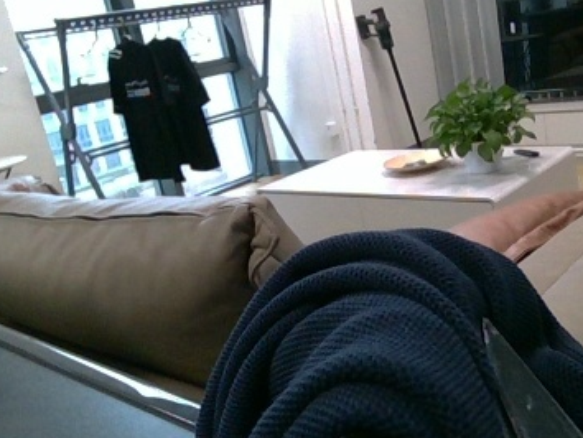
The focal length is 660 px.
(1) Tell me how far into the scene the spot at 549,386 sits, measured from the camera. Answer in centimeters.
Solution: ~10.5 cm
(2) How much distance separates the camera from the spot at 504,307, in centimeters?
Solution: ~10.7 cm
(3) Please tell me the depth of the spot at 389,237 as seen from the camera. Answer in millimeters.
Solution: ~104 mm
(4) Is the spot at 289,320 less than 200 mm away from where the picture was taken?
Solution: Yes
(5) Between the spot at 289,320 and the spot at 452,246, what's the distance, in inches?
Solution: ~1.3 in
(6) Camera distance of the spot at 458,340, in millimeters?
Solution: ~81 mm
